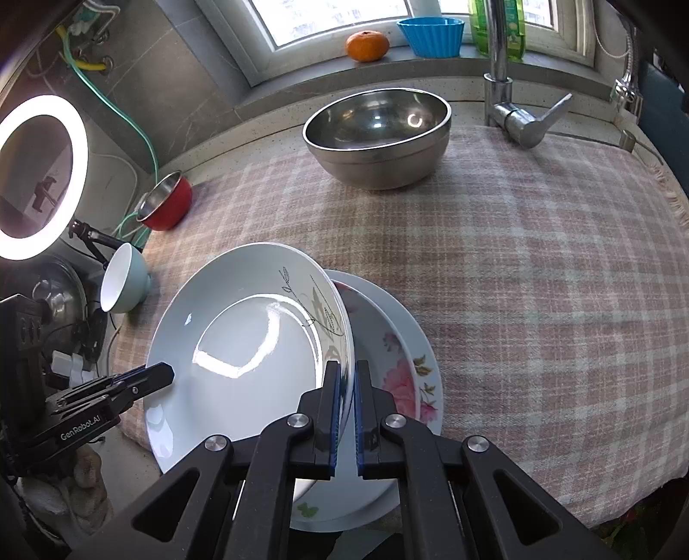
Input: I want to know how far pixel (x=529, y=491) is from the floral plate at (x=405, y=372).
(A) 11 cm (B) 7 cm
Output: (A) 11 cm
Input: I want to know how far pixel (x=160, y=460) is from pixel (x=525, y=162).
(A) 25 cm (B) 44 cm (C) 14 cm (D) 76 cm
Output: (B) 44 cm
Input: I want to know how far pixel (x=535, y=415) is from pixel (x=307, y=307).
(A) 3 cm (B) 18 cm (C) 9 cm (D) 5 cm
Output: (B) 18 cm
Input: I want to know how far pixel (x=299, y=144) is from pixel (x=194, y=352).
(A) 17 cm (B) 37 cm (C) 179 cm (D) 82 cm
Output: (B) 37 cm
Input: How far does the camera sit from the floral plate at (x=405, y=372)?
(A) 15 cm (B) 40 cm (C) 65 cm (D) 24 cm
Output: (A) 15 cm
